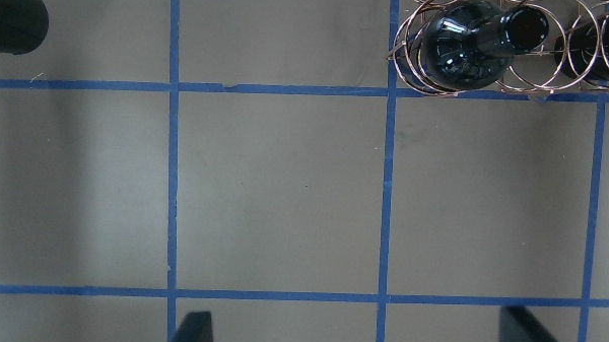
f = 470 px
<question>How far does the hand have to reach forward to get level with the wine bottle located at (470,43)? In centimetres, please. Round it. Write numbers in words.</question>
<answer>nineteen centimetres</answer>
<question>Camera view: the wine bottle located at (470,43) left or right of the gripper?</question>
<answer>right</answer>
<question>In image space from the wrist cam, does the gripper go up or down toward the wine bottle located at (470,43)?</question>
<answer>up</answer>
